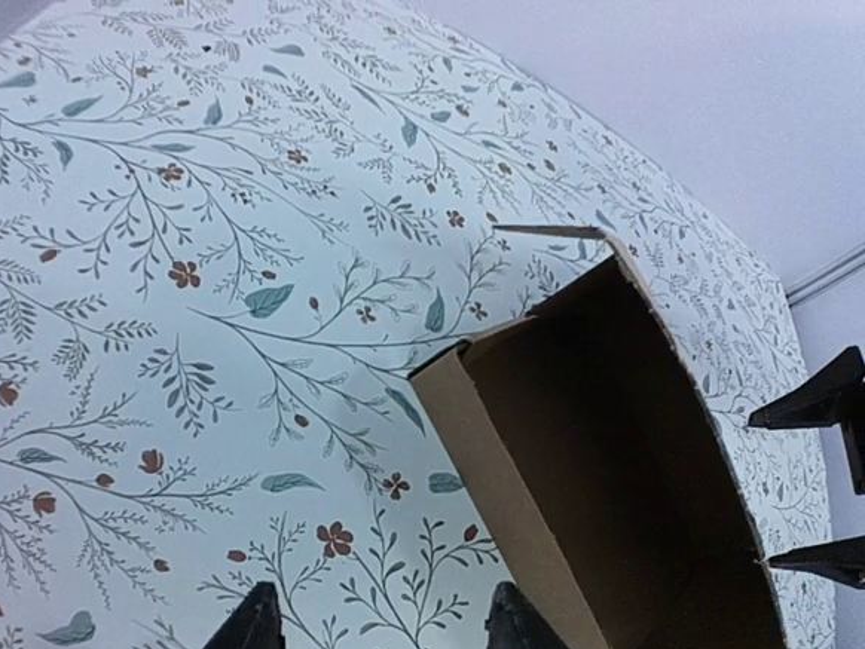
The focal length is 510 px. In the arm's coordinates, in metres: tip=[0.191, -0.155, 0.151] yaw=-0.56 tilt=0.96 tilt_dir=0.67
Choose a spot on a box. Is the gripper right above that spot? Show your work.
Box: pixel (572, 419)
Spot straight below the gripper: (244, 585)
Error right in the image ≈ 0.219 m
Error up in the image ≈ 0.112 m
Image right, in the arm's axes = (cos(yaw), sin(yaw)) = (cos(-0.56), sin(-0.56)) = (0.847, -0.531)
Image up, in the arm's axes = (-sin(yaw), cos(yaw)) = (0.531, 0.847)
Move = error right * image right + error up * image up = 0.219 * (0.847, -0.531) + 0.112 * (0.531, 0.847) = (0.245, -0.021) m
New position = tip + move = (0.191, -0.155) + (0.245, -0.021) = (0.436, -0.176) m
Distance to move = sqrt(0.245^2 + (-0.021)^2) = 0.246 m
Lined up (within 0.02 m)? 0.246 >= 0.02, so no
